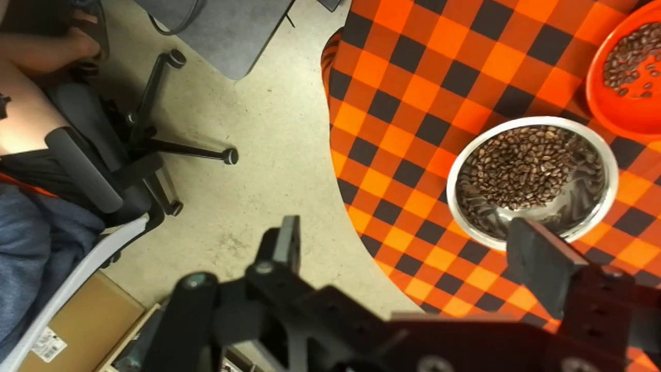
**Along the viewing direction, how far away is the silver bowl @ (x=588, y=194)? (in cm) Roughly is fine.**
approx. 50 centimeters

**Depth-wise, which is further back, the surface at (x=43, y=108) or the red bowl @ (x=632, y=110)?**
the surface at (x=43, y=108)

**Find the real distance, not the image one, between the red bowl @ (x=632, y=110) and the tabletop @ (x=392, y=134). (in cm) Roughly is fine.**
approx. 30 centimeters

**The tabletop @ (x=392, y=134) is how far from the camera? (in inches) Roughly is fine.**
approx. 23 inches

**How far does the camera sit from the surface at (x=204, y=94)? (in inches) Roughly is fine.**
approx. 56 inches

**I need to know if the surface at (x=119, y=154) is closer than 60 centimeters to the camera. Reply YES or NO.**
NO

